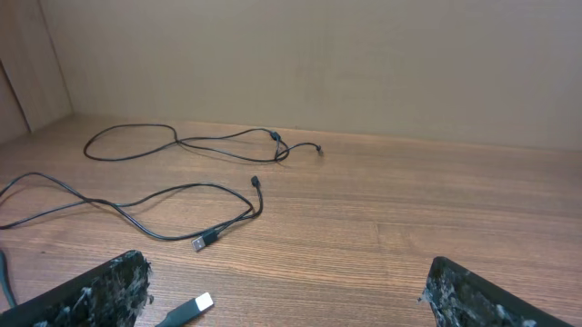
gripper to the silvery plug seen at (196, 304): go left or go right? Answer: Relative to the end effector, the silvery plug seen at (196, 304) falls on the left.
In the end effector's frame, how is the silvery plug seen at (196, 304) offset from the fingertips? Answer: In gripper coordinates, the offset from the fingertips to the silvery plug seen at (196, 304) is 8.4 cm to the left, 15.6 cm down and 10.9 cm forward.
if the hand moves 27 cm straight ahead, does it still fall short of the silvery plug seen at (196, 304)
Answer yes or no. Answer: No.
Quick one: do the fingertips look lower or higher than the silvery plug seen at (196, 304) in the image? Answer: In the image, the fingertips appear higher than the silvery plug seen at (196, 304).
